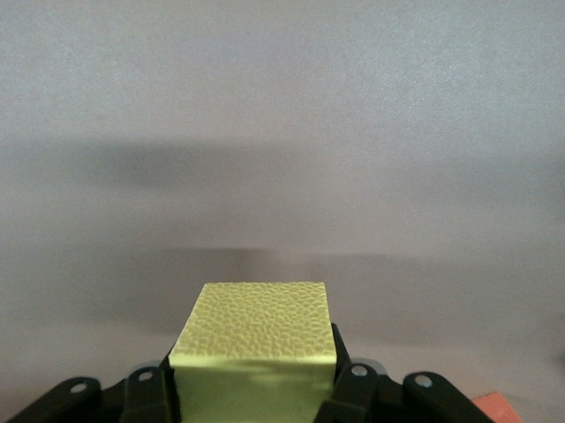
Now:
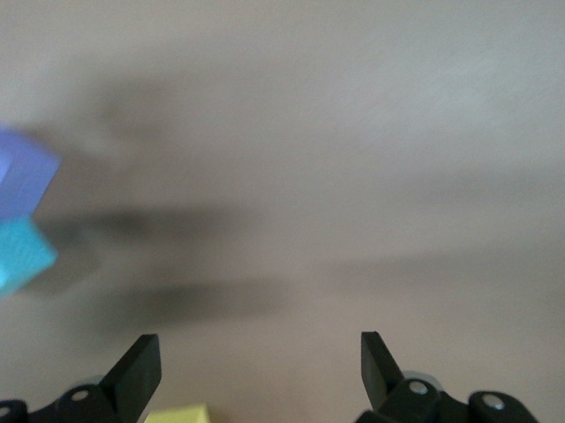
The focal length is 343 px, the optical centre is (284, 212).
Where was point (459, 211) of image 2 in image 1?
[224, 214]
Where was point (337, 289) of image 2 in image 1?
[72, 286]
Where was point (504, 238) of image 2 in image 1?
[281, 256]
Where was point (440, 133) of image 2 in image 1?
[202, 105]
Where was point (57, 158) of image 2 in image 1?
out of view
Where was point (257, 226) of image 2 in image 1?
out of view
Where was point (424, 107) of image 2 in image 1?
[180, 66]
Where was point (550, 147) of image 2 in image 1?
[349, 147]
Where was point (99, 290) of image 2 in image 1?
out of view
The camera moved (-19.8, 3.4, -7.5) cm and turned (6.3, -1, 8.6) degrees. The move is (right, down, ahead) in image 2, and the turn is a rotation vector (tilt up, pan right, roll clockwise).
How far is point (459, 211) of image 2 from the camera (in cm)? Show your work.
Same point in image 1: (224, 214)
Lens distortion: small
Corrected for the turn = (224, 214) rotated by (-6.3, 1, -8.6) degrees = (233, 260)
Parallax in x = 233 - 459 = -226 px
Pixels from centre = 233 - 284 = -51 px
Depth = (focal length * move right - pixels from centre * move ahead) / parallax = (343 * (-19.8) - (-51) * (-7.5)) / (-226) = (-6791.4 - 382.5) / (-226) = -7173.9 / (-226) = 31.7 cm
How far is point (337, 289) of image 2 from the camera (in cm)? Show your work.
Same point in image 1: (72, 286)
Lens distortion: small
Corrected for the turn = (72, 286) rotated by (-6.3, 1, -8.6) degrees = (89, 357)
Parallax in x = 89 - 337 = -248 px
Pixels from centre = 89 - 284 = -195 px
Depth = (focal length * move right - pixels from centre * move ahead) / parallax = (343 * (-19.8) - (-195) * (-7.5)) / (-248) = (-6791.4 - 1462.5) / (-248) = -8253.9 / (-248) = 33.3 cm
